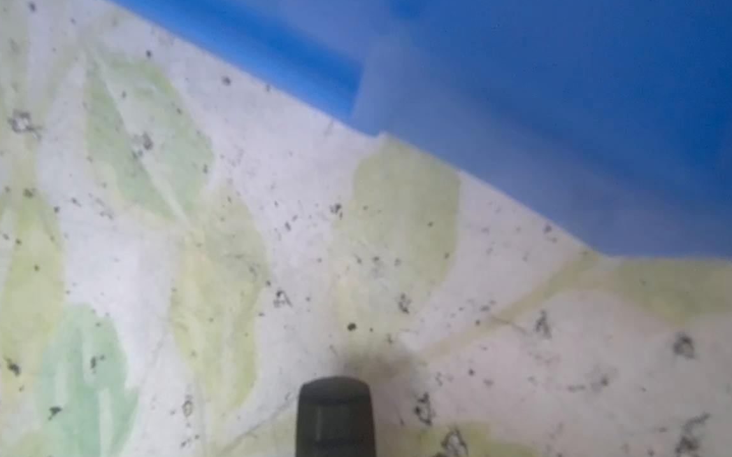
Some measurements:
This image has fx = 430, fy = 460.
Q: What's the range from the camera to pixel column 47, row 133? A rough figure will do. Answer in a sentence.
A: Pixel column 47, row 133 is at a depth of 9 centimetres.
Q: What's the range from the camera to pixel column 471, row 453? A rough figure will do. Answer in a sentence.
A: In this image, the depth of pixel column 471, row 453 is roughly 9 centimetres.
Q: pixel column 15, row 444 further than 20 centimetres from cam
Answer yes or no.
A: No.
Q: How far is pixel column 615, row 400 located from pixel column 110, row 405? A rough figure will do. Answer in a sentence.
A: The 3D distance between pixel column 615, row 400 and pixel column 110, row 405 comes to 11 centimetres.
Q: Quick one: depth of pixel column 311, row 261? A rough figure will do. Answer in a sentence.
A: In this image, the depth of pixel column 311, row 261 is roughly 9 centimetres.
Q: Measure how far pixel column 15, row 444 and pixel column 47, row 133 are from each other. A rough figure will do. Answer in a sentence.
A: The Euclidean distance from pixel column 15, row 444 to pixel column 47, row 133 measures 7 centimetres.
